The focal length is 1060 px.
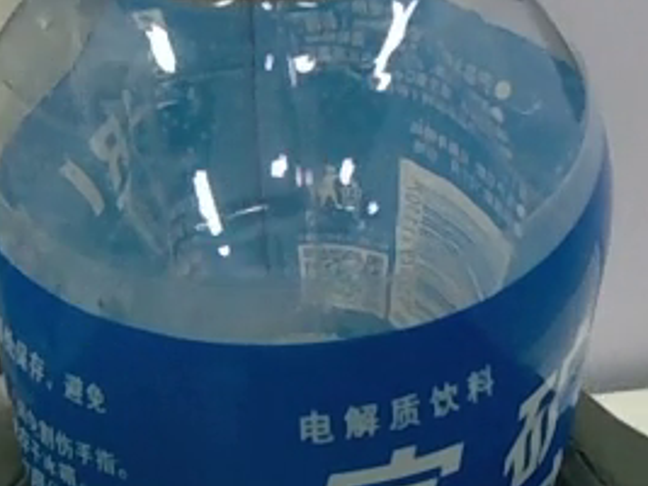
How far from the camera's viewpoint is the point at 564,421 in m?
0.09

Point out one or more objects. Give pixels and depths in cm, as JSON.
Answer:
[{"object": "bottle", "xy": [285, 375], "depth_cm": 7.5}]

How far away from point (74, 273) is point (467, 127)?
0.102 ft

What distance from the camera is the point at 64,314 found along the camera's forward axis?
0.08 m

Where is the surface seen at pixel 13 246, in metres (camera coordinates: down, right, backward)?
(0.000, -0.024, -0.081)

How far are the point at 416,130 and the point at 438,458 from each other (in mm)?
25

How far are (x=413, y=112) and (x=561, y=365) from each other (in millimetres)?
26

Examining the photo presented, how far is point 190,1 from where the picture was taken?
7.7 cm

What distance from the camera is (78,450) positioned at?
0.273ft

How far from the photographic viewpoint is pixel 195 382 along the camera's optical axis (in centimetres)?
7.6

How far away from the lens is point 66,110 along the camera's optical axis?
8.0 centimetres

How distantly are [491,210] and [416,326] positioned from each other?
0.035ft

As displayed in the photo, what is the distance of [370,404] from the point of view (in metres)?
0.08

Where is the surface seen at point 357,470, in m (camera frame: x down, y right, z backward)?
(0.017, 0.003, -0.080)

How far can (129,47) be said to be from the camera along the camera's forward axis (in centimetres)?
7.8
